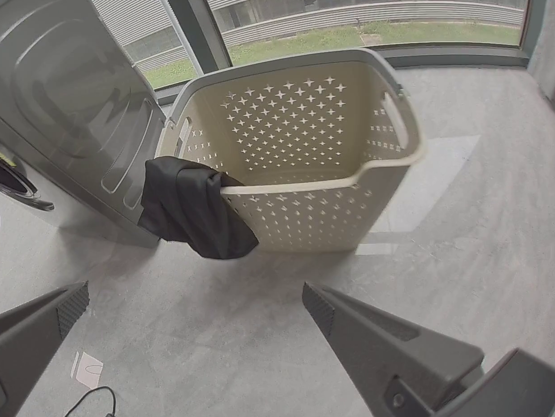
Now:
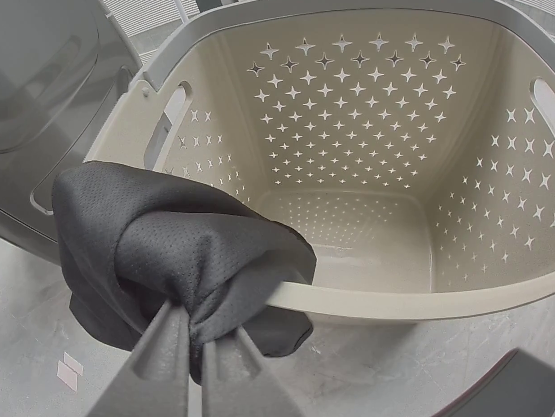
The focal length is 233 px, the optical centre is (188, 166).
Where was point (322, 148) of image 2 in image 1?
[272, 143]
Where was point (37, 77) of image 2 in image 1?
[100, 113]
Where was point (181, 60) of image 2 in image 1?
[185, 105]
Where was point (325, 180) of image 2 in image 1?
[281, 164]
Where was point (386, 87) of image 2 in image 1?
[299, 106]
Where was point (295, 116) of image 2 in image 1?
[251, 126]
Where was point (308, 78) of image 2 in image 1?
[254, 106]
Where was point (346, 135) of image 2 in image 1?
[285, 134]
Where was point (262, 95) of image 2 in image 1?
[230, 118]
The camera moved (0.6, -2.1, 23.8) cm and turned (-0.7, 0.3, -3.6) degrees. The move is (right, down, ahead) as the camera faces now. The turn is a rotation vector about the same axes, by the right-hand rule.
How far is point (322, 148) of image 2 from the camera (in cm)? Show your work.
In image 1: (272, 143)
Lens distortion: too large to triangulate
Estimated depth ≈ 33.0 cm
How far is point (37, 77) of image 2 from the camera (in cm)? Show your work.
In image 1: (100, 113)
Lens distortion: too large to triangulate
Estimated depth ≈ 26.5 cm
